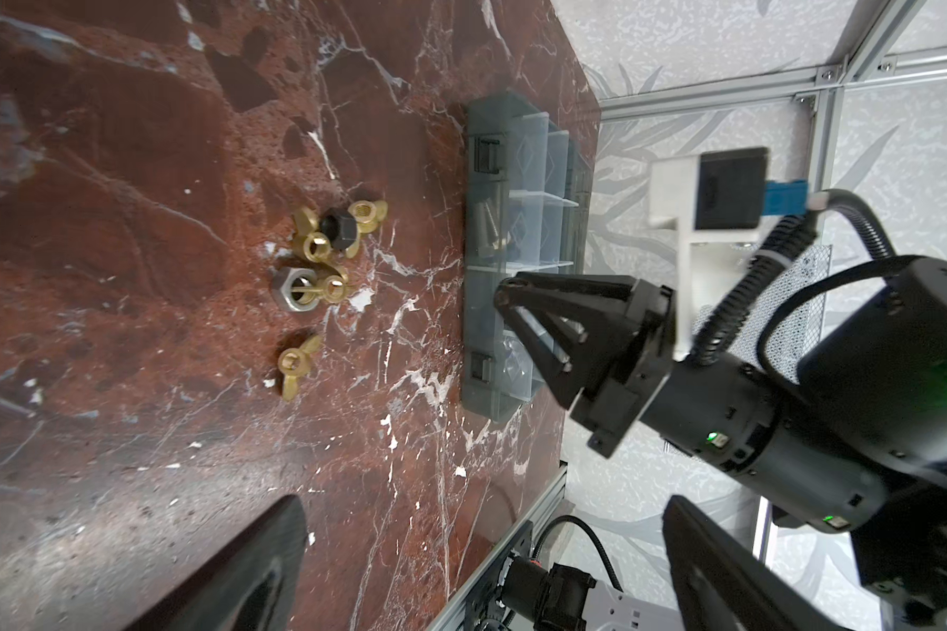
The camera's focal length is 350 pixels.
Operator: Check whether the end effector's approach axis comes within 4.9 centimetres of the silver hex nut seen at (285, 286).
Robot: no
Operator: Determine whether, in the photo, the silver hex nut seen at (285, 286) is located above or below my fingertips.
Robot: above
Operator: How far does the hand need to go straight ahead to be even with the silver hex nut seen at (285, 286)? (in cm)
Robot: 11.9
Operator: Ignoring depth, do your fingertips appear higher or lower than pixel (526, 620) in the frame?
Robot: higher
